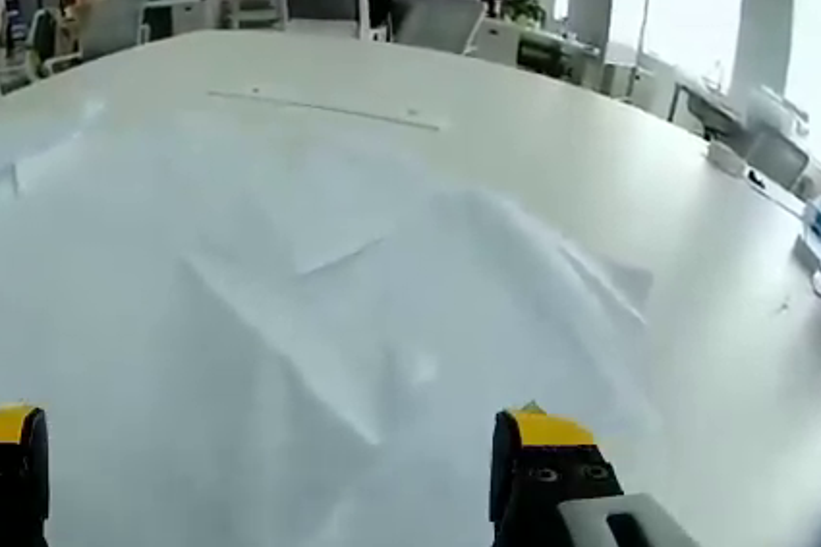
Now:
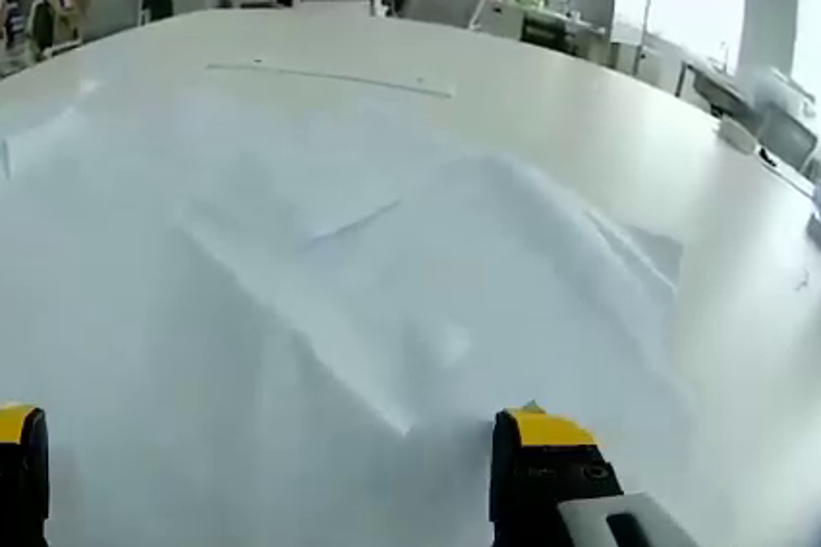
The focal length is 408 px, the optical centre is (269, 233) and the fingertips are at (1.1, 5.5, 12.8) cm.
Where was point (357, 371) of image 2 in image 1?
[341, 395]
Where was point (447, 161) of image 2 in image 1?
[432, 195]
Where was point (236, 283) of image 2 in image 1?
[230, 310]
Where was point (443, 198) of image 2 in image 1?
[425, 232]
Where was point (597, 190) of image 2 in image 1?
[576, 222]
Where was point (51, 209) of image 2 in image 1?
[61, 235]
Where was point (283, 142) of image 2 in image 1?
[277, 175]
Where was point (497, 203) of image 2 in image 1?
[476, 238]
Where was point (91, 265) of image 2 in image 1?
[100, 290]
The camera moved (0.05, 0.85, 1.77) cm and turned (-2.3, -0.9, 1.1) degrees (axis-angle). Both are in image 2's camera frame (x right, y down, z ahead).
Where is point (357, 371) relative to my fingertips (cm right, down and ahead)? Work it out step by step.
Same point in image 1: (341, 395)
Lens distortion: too large to triangulate
Estimated depth ≈ 13.2 cm
Right of the camera ≈ 3.0 cm
Down from the camera ≈ 4.7 cm
From the fingertips = (right, down, depth) - fingertips = (3.0, 4.7, 13.2) - (1.1, 5.5, 12.8) = (1.9, -0.8, 0.4) cm
Between the fingers? yes
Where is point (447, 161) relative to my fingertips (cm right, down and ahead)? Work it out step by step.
Same point in image 1: (432, 195)
Lens distortion: too large to triangulate
Estimated depth ≈ 24.8 cm
Right of the camera ≈ 11.7 cm
Down from the camera ≈ -4.8 cm
From the fingertips = (right, down, depth) - fingertips = (11.7, -4.8, 24.8) - (1.1, 5.5, 12.8) = (10.6, -10.3, 12.0) cm
Between the fingers? no
